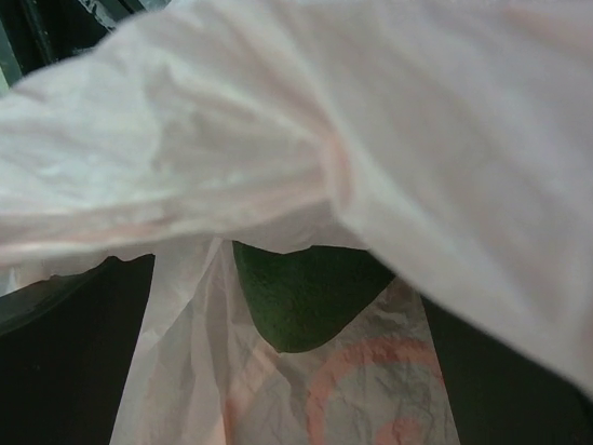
The separation between the fingertips and the plastic bag located at (x=480, y=143) measures 7.3 cm.
